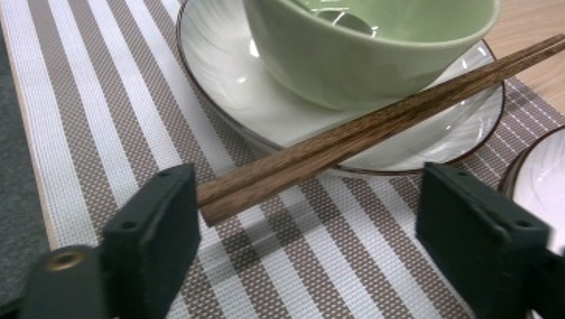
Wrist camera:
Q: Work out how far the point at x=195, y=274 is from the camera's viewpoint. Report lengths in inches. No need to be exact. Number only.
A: 5
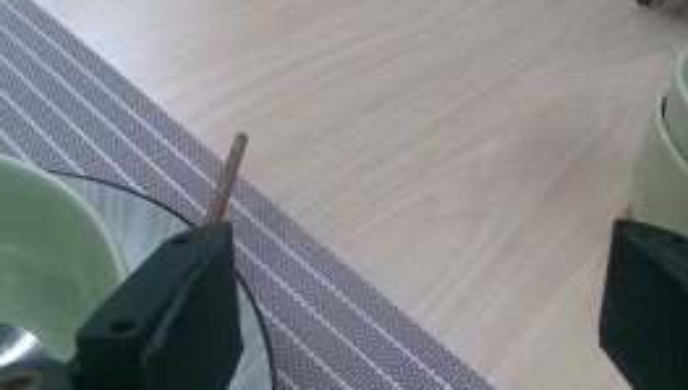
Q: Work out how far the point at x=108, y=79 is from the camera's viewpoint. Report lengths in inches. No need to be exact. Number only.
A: 12
